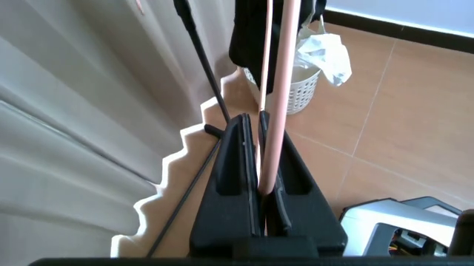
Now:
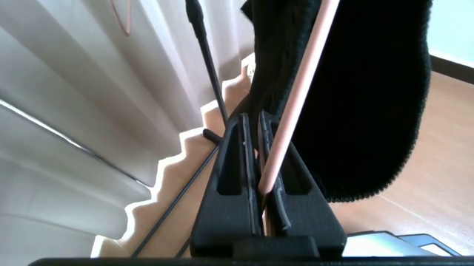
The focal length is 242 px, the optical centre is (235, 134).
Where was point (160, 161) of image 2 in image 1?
[163, 158]
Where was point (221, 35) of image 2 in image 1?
[210, 28]
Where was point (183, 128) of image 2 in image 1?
[183, 125]
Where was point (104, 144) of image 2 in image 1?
[108, 143]
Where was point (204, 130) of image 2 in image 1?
[205, 125]
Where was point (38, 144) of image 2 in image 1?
[45, 145]
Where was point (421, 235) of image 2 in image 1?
[423, 198]
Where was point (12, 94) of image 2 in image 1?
[17, 96]
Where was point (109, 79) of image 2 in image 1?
[107, 78]
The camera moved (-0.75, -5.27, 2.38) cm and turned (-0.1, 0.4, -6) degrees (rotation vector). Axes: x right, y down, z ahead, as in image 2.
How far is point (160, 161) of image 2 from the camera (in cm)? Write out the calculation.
Match in image 1: (163, 158)
Lens distortion: small
Corrected for the turn = (163, 158) rotated by (0.1, -0.4, 6) degrees = (159, 150)
Shift in y = 150 − 161 = -11 px
Pixels from centre = 150 − 134 = 16 px
Depth = (focal length × move down − pixels from centre × move ahead) ÷ shift = (242 × (-5.27) − 16 × 2.38) ÷ (-11) = (-1275.34 − 38.08) ÷ (-11) = -1313.42 ÷ (-11) = 119.4 cm
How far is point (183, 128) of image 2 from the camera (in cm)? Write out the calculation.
Match in image 1: (183, 125)
Lens distortion: small
Corrected for the turn = (183, 125) rotated by (0.1, -0.4, 6) degrees = (182, 119)
Shift in y = 119 − 128 = -9 px, too small to triangulate
Depth by eye ≈ 121.7 cm
